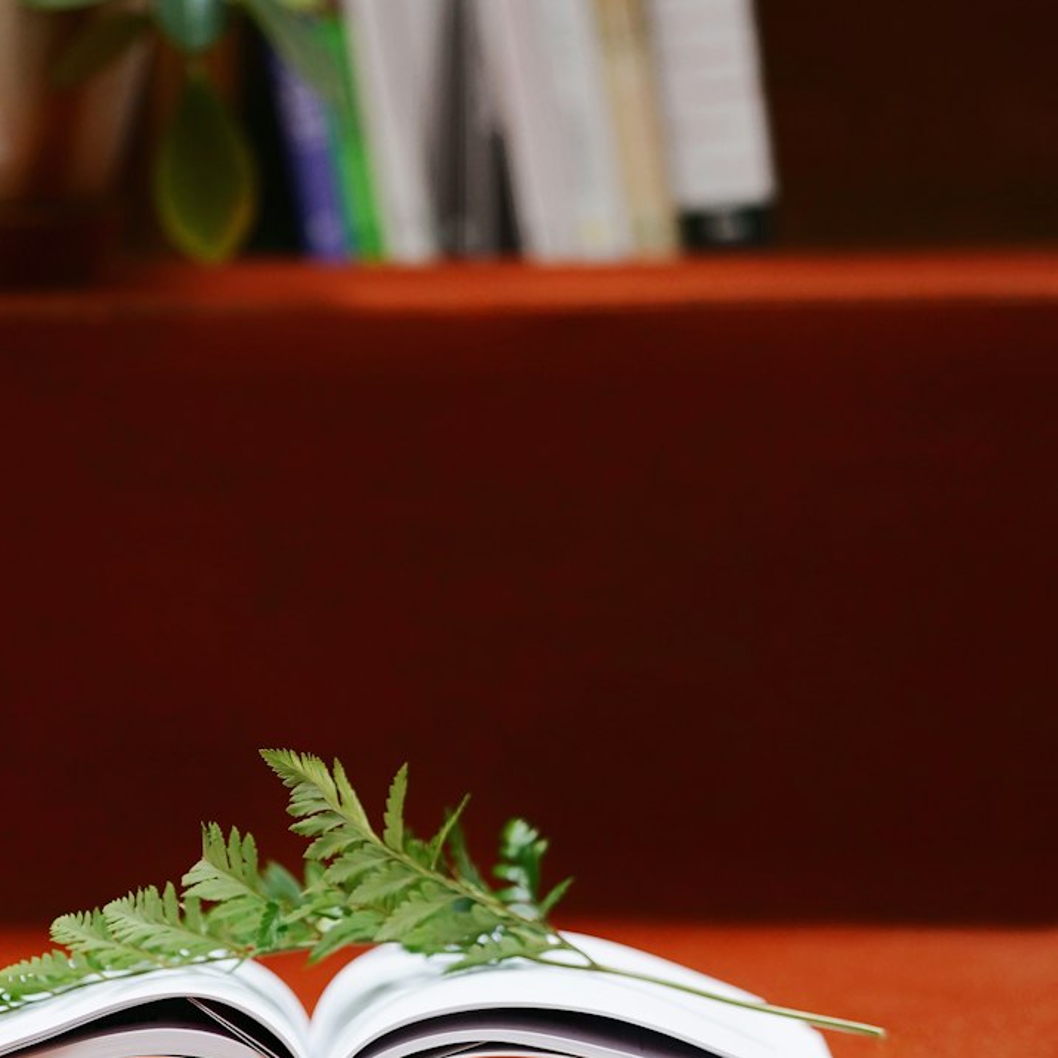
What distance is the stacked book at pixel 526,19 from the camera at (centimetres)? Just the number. 139.5
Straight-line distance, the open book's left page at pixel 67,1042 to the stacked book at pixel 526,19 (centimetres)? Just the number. 55.4
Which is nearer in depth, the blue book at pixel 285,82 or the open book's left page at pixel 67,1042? open book's left page
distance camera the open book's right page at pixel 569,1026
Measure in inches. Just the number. 39.4
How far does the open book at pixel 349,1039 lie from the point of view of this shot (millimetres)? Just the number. 1010
